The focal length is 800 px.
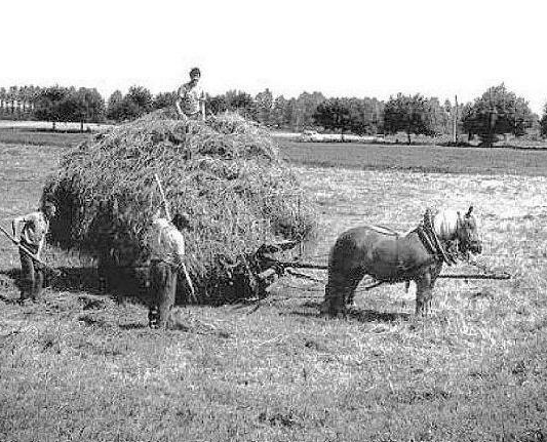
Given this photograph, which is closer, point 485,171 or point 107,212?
point 107,212

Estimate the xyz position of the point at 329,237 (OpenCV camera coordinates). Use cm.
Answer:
(152, 44, 2167)

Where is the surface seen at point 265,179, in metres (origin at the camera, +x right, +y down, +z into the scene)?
(-0.14, -0.69, 13.61)

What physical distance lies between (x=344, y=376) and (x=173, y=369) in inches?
82.2

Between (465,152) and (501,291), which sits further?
(465,152)

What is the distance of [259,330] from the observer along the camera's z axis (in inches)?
463

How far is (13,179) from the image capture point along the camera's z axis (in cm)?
3773

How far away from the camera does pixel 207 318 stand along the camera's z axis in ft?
41.3

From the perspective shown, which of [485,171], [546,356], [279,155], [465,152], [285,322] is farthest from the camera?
[465,152]

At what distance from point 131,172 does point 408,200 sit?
67.2 ft

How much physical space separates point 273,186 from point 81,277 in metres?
4.43

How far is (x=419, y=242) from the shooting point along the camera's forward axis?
1221cm

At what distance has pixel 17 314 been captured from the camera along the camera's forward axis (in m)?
12.4

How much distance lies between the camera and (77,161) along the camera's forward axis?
575 inches

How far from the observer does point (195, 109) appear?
14.9 metres

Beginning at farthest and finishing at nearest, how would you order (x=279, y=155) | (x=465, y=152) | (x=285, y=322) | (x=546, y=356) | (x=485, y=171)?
(x=465, y=152), (x=485, y=171), (x=279, y=155), (x=285, y=322), (x=546, y=356)

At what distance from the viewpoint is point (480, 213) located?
92.3ft

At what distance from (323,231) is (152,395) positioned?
21.9ft

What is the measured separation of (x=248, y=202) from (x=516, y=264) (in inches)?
300

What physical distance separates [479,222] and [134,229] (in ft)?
51.4

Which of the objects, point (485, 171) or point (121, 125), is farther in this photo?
point (485, 171)

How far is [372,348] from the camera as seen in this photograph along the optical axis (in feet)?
35.7

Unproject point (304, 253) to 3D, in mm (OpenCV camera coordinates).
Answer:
(554, 591, 14467)
